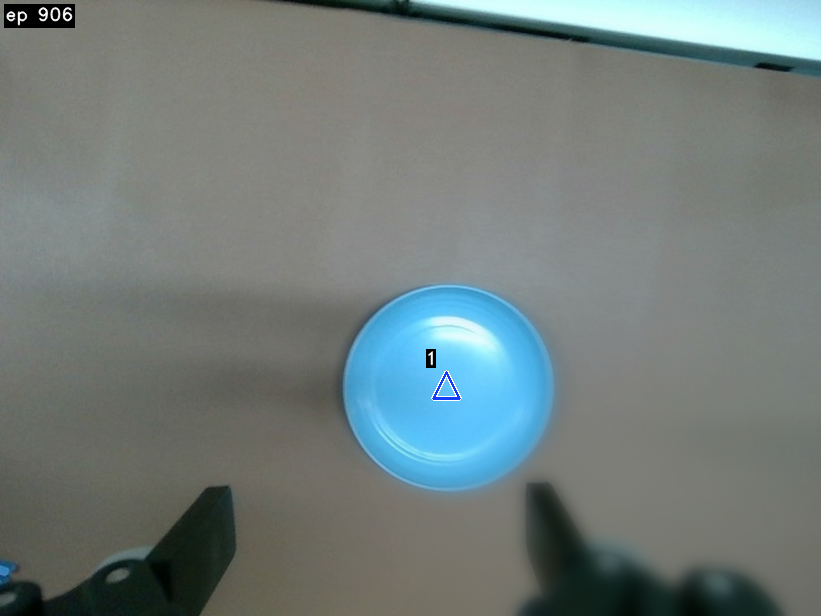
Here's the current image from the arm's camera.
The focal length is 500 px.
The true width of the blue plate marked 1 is 19.9 centimeters.
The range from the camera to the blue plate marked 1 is 48.8 centimeters.
